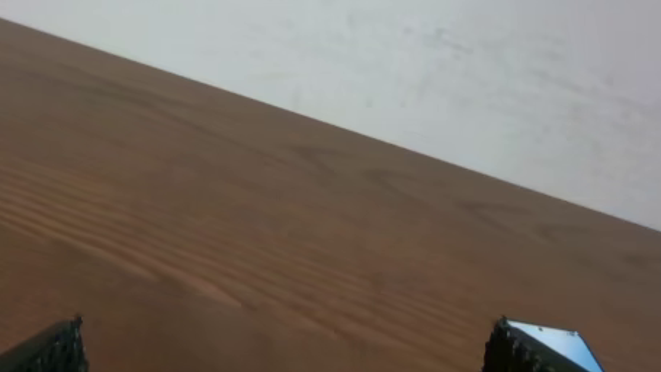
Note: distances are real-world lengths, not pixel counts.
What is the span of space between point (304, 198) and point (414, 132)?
228mm

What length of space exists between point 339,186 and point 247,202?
0.114 metres

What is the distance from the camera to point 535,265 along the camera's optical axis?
1.600 feet

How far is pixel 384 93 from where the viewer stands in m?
0.601

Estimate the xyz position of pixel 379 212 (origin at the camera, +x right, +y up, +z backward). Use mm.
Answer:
(48, -27, -478)

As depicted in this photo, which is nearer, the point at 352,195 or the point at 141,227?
the point at 141,227

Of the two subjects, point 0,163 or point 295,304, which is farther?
point 0,163

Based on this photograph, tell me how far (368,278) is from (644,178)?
44.9 centimetres

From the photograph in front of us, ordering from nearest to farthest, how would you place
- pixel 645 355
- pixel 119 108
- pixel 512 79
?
pixel 645 355, pixel 119 108, pixel 512 79

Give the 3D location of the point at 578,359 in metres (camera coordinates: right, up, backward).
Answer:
(0.186, -0.131, -0.370)

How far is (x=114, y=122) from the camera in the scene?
0.464m

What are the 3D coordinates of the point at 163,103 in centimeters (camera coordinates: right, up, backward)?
(-19.3, 9.5, -53.0)

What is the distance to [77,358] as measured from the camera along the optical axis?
9.1cm

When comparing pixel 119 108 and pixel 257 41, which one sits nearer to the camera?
pixel 119 108

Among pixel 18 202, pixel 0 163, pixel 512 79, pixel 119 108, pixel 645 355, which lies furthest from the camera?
pixel 512 79

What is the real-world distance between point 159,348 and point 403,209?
0.294 metres

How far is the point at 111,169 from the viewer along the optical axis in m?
0.398

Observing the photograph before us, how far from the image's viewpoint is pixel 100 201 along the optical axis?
36.0cm

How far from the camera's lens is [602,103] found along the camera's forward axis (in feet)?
1.929

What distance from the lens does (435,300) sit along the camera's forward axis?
0.391 m

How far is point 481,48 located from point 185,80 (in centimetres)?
36.9

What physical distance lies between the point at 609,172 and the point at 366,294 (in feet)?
1.411

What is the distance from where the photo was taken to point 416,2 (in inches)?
21.45
